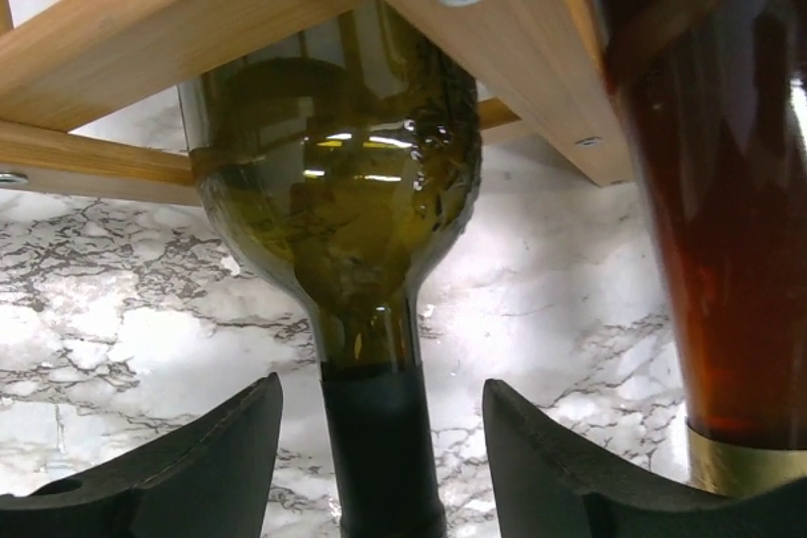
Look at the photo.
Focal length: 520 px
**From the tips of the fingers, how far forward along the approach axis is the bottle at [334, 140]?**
19 mm

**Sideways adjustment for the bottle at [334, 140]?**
8 mm left

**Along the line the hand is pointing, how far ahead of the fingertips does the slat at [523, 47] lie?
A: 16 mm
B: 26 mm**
A: 16 mm

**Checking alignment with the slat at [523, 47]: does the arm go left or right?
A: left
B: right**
B: right

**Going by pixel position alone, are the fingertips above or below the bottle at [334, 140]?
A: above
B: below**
B: below

